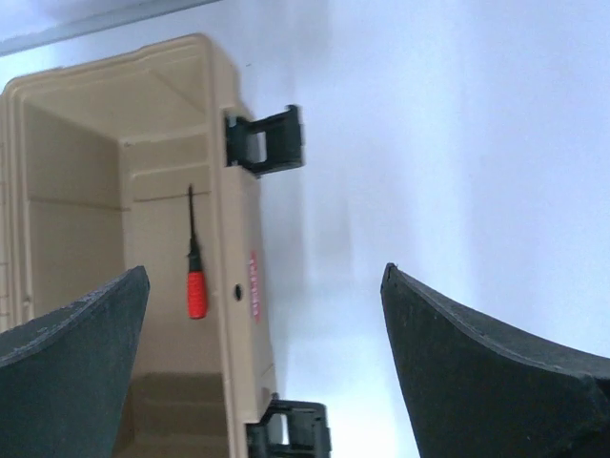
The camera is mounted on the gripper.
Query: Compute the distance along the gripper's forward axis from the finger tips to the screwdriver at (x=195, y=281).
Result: 18.8 cm
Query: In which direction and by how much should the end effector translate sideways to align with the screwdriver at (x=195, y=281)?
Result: Left: 8.6 cm
